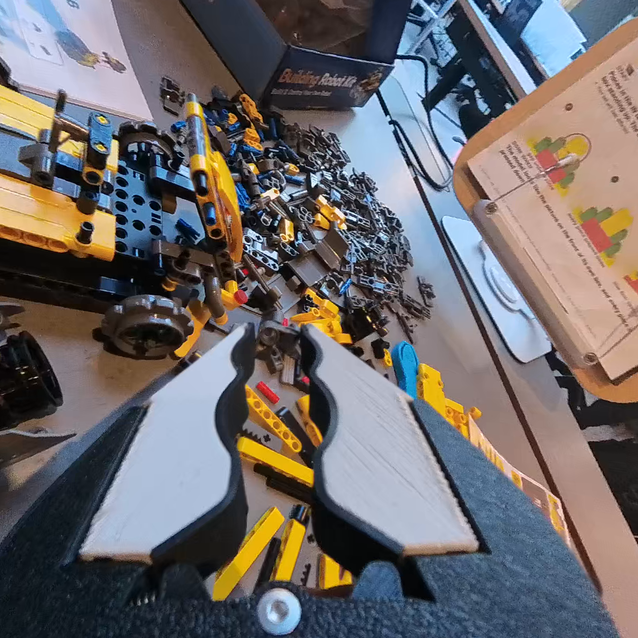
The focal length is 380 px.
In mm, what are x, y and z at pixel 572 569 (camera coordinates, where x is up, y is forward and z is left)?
(-41, 60, -40)

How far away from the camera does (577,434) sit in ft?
1.722

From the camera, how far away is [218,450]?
7.7 centimetres

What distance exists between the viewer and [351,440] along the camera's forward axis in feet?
0.272

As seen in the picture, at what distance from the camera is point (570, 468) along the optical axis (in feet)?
1.516

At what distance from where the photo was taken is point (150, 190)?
0.657 ft

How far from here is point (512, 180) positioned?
0.453 m

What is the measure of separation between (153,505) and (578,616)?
0.069m

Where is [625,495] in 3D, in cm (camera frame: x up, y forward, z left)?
(-77.2, 167.8, -128.5)

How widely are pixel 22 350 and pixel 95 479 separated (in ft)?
0.260

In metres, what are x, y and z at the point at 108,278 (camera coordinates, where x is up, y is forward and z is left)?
(0.017, 0.167, 0.096)

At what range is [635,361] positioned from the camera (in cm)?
43.9

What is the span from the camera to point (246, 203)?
29.4 centimetres

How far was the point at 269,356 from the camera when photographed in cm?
23.0
